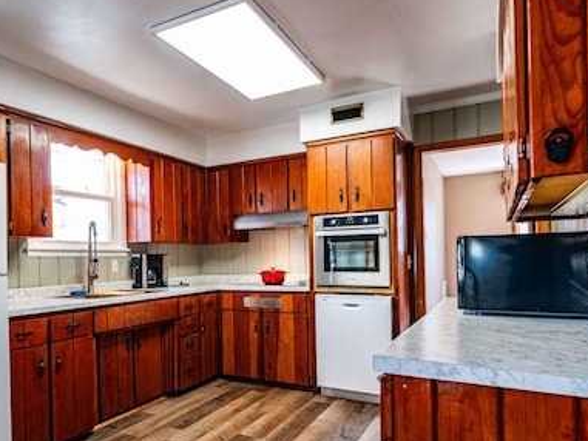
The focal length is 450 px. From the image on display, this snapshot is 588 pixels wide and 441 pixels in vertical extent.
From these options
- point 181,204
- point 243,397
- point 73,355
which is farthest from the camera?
point 181,204

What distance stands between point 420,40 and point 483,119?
55.8 inches

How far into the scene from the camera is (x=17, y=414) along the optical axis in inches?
86.0

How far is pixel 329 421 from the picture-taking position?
3174 mm

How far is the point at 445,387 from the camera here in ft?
3.65

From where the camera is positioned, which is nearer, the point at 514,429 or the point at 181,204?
the point at 514,429

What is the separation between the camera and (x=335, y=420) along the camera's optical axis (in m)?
3.21

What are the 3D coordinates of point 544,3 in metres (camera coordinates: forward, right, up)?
(1.03, 0.47, 0.42)

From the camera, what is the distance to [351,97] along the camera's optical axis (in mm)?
3878

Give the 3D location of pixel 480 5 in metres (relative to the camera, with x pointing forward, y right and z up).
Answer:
(2.63, 0.92, 1.08)

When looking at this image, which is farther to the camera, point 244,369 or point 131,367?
point 244,369

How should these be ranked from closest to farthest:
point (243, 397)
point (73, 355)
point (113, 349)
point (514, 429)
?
point (514, 429), point (73, 355), point (113, 349), point (243, 397)

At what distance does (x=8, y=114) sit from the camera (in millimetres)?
2645

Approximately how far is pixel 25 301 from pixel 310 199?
94.6 inches

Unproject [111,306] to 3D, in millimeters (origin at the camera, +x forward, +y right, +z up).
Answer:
(2932, -1258, -589)

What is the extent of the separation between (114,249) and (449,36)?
2.90m

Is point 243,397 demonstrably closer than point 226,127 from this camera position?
Yes

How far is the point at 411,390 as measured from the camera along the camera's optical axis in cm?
114

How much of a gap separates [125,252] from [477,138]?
10.3 feet

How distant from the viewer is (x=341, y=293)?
3839 millimetres

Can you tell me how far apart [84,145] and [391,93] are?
2373mm

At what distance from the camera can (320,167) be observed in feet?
13.2

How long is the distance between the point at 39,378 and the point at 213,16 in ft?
7.21
